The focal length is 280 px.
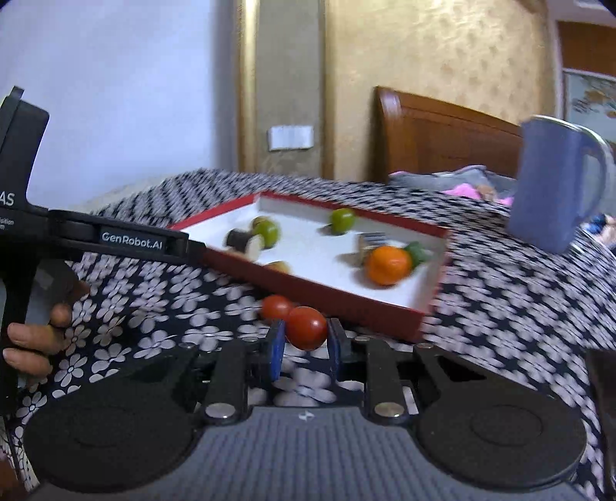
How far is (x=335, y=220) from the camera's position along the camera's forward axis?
1.287ft

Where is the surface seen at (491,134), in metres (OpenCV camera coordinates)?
(1.196, -0.785, 1.449)

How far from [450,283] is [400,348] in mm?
124

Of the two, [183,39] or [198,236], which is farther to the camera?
[183,39]

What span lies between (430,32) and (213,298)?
1735 millimetres

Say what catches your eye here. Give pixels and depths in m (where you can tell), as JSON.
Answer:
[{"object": "red-rimmed shallow tray", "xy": [339, 299], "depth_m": 0.231}, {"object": "red tomato", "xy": [307, 326], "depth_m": 0.133}, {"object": "blue mug", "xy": [554, 185]}]

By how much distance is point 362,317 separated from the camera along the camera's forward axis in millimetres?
228

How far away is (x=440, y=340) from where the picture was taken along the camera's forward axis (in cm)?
21.4

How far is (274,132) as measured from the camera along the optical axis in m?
1.059

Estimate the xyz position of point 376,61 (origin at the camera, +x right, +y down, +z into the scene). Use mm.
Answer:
(340, -930, 1117)

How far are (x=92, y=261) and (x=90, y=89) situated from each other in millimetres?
950

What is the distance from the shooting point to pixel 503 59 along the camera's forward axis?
4.461 ft

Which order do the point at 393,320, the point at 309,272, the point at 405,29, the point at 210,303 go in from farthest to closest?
the point at 405,29 > the point at 309,272 > the point at 210,303 > the point at 393,320

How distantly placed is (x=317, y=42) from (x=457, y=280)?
113.4 centimetres

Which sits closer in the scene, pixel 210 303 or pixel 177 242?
pixel 177 242

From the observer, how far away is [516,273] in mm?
296

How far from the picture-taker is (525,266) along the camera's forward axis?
0.306 meters

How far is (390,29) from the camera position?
41.79 inches
